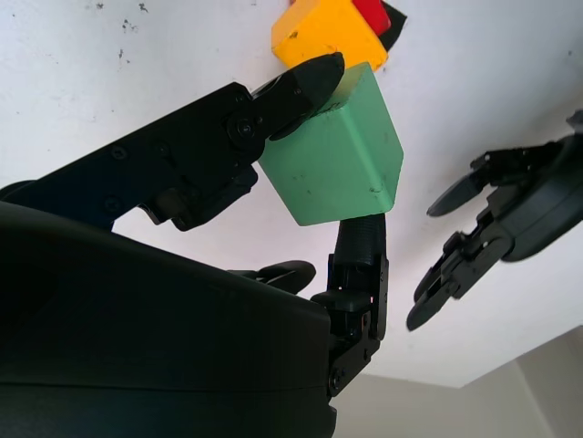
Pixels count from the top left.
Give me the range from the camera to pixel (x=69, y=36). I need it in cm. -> I'd say 26.7 centimeters.
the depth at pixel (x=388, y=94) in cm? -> Around 30.9 centimeters.
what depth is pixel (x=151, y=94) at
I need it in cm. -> Looks like 29.7 centimeters.
